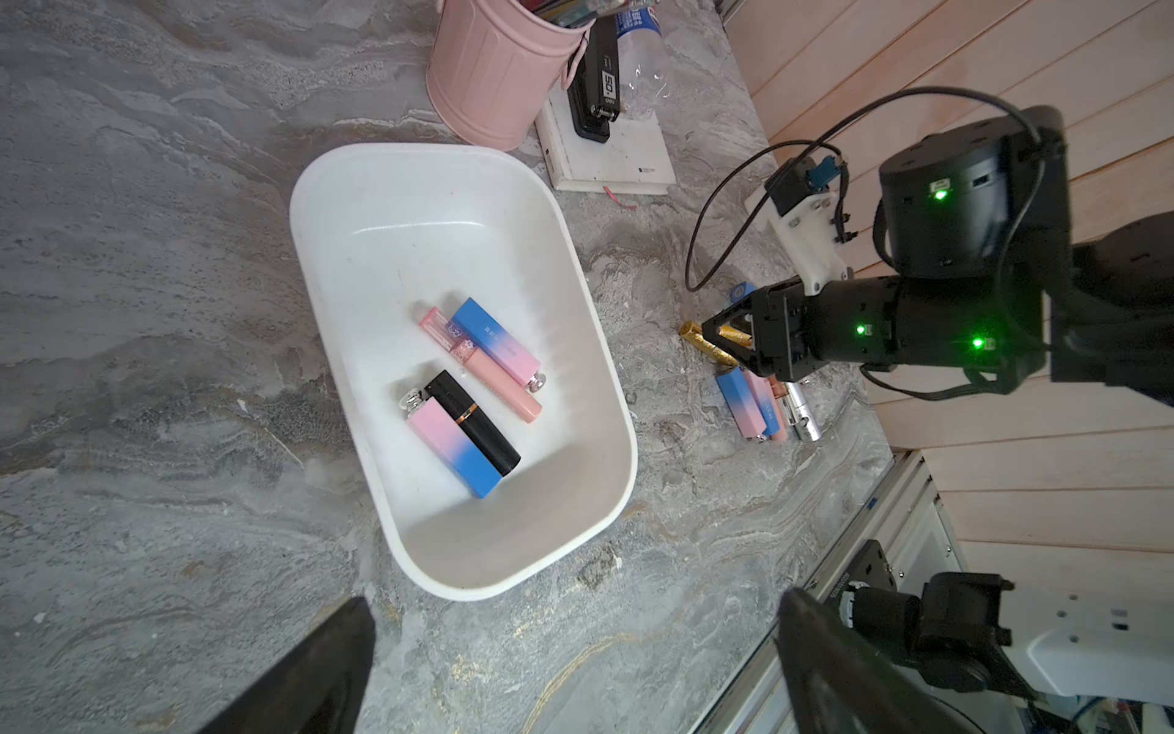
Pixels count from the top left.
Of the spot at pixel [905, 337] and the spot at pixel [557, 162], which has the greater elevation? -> the spot at pixel [905, 337]
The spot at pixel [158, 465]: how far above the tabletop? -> 0.0cm
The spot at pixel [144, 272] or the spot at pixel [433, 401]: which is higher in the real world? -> the spot at pixel [433, 401]
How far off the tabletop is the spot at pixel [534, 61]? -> 8.8cm
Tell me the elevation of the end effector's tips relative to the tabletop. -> 20.3cm
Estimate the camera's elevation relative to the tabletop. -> 29.3cm
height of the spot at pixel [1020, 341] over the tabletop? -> 23.2cm
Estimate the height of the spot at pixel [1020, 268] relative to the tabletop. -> 24.2cm
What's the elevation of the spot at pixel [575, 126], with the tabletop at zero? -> 2.1cm
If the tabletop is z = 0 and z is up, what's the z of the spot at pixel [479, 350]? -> 1.9cm
